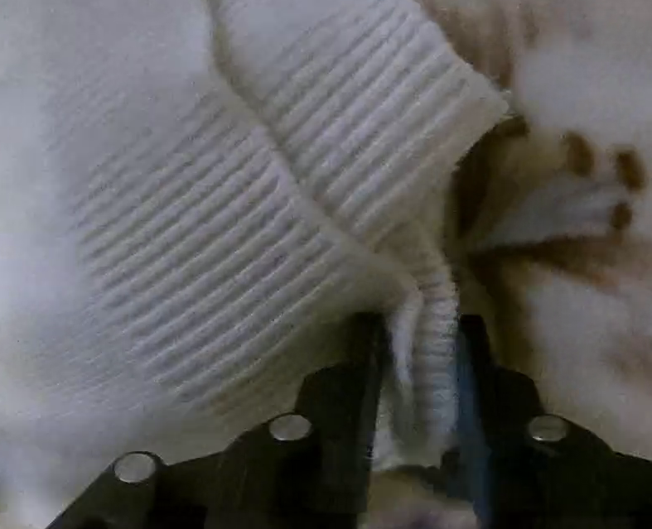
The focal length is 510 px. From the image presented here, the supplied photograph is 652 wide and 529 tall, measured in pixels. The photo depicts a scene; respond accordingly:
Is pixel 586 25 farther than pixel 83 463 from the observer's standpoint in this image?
No

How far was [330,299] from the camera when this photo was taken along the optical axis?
0.10 metres

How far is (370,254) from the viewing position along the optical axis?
0.10 m

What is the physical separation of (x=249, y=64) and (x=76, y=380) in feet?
0.29

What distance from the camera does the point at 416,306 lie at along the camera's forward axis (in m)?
0.10

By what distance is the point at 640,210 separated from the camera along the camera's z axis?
3.71 inches

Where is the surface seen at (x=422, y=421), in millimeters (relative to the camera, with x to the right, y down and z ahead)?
(20, 34, 106)

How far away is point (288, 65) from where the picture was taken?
98mm

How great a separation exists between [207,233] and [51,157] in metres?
0.05

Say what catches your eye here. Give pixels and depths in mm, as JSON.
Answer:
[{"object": "sock", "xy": [106, 134], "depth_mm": 107}]

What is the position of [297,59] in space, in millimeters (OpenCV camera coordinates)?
(-7, -41, 98)

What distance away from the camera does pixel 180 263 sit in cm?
10.2

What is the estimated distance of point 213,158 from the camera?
99mm

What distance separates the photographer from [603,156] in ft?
0.31

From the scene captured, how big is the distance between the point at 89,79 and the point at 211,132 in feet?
0.14

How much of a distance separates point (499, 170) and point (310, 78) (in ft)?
0.15

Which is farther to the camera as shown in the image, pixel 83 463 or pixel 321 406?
pixel 83 463
